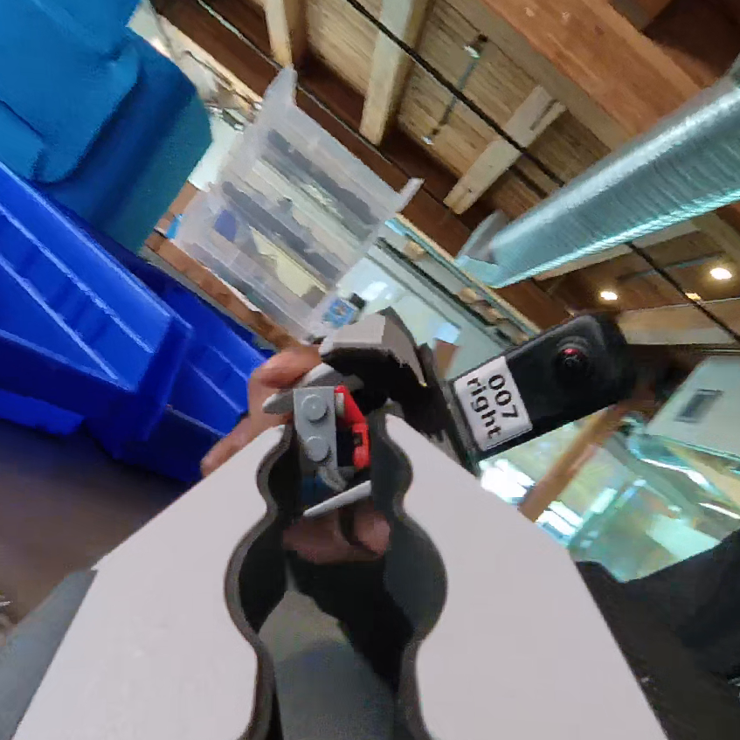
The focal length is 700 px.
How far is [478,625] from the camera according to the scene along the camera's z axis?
0.268 ft

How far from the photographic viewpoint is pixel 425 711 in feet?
0.227

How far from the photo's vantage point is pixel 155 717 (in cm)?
6.7

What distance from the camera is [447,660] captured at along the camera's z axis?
0.076m

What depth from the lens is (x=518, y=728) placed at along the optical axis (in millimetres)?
67

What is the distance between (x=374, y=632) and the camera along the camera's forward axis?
15.94 inches

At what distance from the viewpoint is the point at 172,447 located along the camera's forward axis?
0.473 meters
